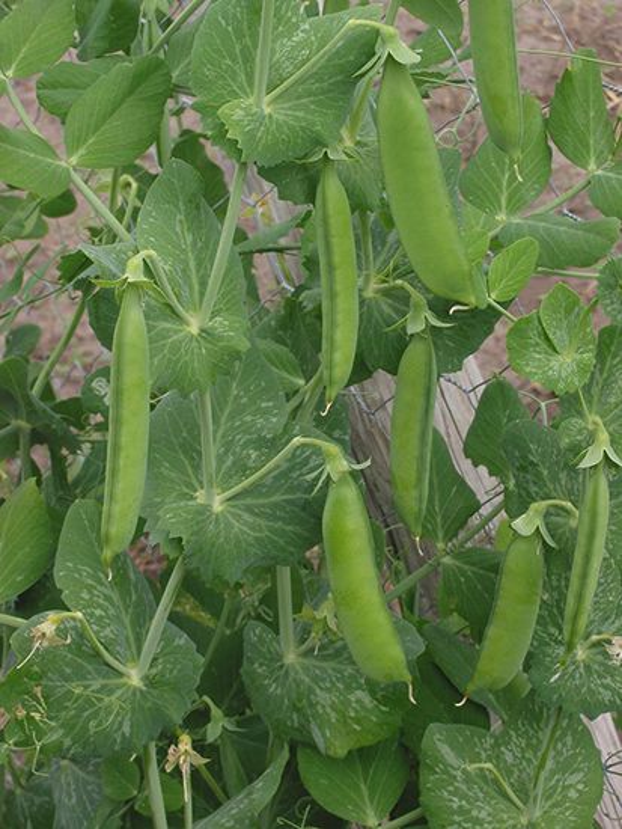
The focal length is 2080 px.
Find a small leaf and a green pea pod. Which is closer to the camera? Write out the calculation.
Small leaf: at (582, 115), depth ≈ 70.9 cm
Green pea pod: at (125, 427), depth ≈ 59.0 cm
Compare the depths: 59.0 < 70.9
Closer to the camera: green pea pod
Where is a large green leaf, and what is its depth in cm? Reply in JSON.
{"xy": [190, 284], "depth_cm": 65.3}
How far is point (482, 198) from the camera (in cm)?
72.2
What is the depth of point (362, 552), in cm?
62.1
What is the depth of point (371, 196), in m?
0.651
